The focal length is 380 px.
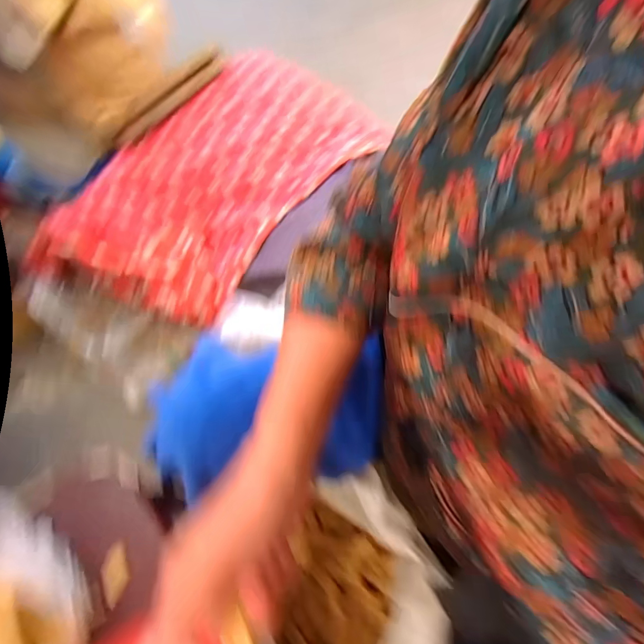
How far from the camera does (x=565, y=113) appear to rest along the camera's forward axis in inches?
5.54

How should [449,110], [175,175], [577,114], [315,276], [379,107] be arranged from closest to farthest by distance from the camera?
1. [577,114]
2. [449,110]
3. [315,276]
4. [175,175]
5. [379,107]

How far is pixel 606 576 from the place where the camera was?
156mm

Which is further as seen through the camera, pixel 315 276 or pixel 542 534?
pixel 315 276

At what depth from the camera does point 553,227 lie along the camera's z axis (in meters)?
0.149

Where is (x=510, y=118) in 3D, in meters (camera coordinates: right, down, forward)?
(0.080, -0.087, 0.161)

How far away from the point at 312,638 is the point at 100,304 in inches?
28.87

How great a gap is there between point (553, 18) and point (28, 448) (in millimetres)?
1034

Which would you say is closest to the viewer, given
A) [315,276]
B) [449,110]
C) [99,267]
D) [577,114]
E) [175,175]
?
[577,114]

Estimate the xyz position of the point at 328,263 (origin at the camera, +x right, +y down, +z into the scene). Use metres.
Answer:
(0.004, -0.044, 0.286)

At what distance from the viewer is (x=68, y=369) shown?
84.4 cm

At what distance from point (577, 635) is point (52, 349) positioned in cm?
98.8

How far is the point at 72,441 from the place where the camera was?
0.815 m

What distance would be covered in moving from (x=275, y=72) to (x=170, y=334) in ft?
2.230

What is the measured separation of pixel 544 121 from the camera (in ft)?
0.480

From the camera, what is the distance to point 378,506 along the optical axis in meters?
0.449

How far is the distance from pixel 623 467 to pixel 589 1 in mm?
168

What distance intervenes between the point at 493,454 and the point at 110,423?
32.93 inches

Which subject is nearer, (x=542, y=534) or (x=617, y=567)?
(x=617, y=567)

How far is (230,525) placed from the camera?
8.20 inches

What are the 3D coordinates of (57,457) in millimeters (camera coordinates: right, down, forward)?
(-558, 285, 801)

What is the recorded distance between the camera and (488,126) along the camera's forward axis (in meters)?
0.168

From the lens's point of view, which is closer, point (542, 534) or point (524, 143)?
point (524, 143)
